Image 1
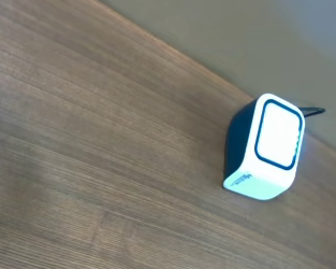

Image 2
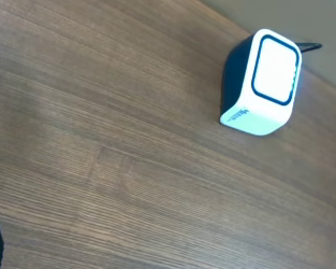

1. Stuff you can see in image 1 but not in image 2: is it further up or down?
Up.
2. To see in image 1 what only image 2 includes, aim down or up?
Down.
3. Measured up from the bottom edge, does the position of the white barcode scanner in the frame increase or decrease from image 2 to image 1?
Decrease.
